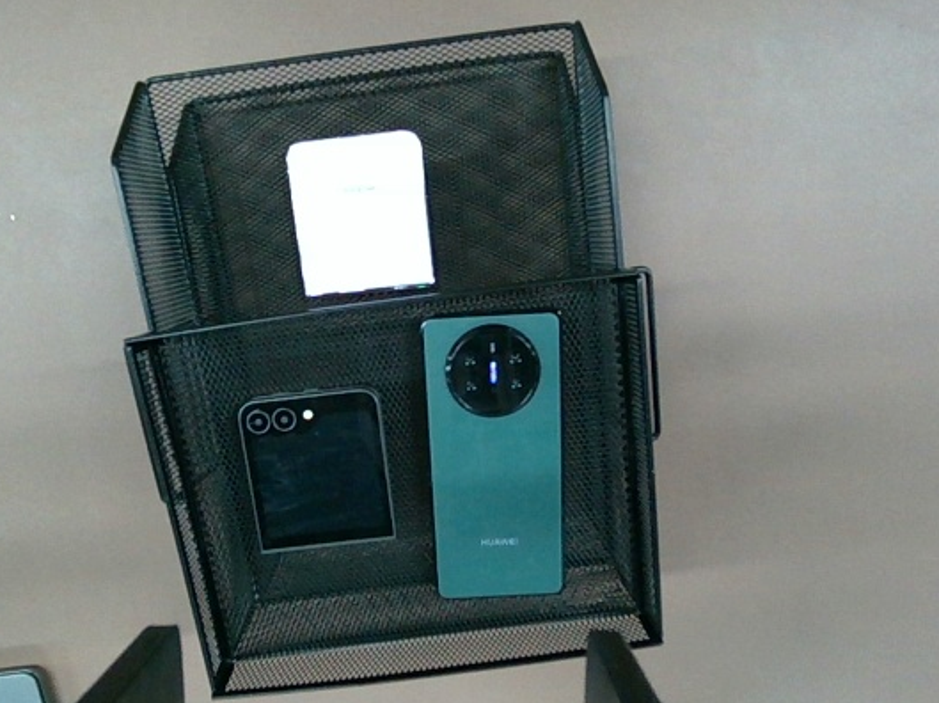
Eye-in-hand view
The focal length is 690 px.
[request] For alignment with the green phone @ x=490, y=457, would you move the gripper left or right? Tell me briefly.
[reply] From what I can see, right.
[request] How far forward until the jaws are level with the green phone @ x=490, y=457? Roughly is fine. Tell me briefly.
[reply] About 194 millimetres along the axis.
